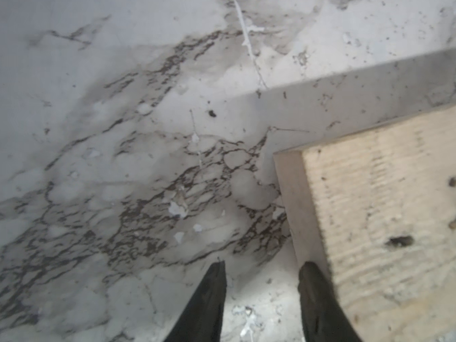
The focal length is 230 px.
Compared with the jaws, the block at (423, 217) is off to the right.
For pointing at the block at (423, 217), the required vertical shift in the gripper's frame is up.
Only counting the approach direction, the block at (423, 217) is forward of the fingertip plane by 0.8cm.
